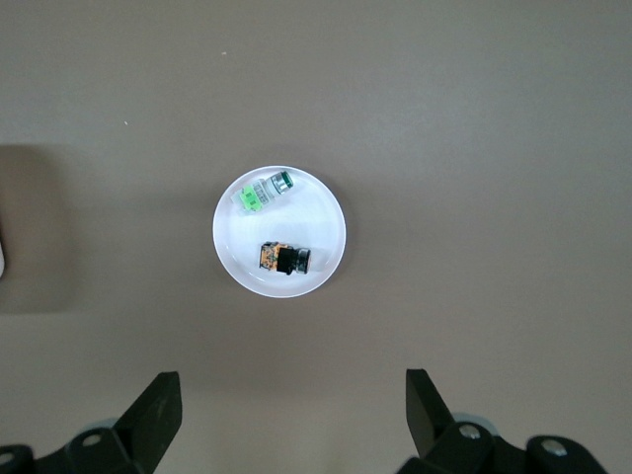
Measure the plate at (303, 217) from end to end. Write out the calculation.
True size ≈ 18.4 cm
Edges: (213, 232), (345, 232)
Size in the image = 345 − 213 = 132 px
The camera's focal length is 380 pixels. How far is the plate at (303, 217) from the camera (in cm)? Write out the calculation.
Distance = focal length × true size / size in the image = 380 × 18.4 / 132 = 53.0 cm
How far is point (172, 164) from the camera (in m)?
0.536
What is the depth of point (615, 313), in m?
0.530
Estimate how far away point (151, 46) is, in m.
0.505
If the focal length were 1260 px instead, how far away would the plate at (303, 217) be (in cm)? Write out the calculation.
Distance = focal length × true size / size in the image = 1260 × 18.4 / 132 = 175.6 cm
